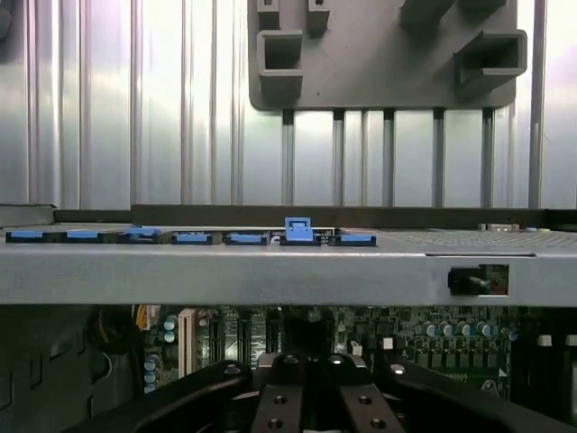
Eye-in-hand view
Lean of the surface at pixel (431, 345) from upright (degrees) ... 88°
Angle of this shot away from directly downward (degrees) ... 2°
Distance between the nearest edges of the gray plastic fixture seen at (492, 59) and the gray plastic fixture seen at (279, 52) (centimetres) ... 11.7 cm
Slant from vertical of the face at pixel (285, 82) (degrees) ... 4°
